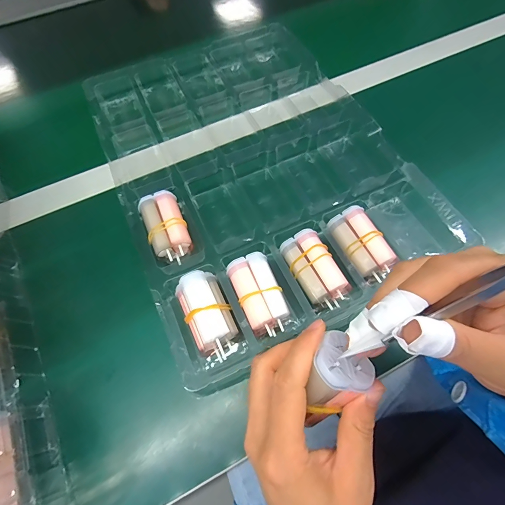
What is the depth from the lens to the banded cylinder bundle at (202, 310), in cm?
25.7
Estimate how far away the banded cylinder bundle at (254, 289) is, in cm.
26.5
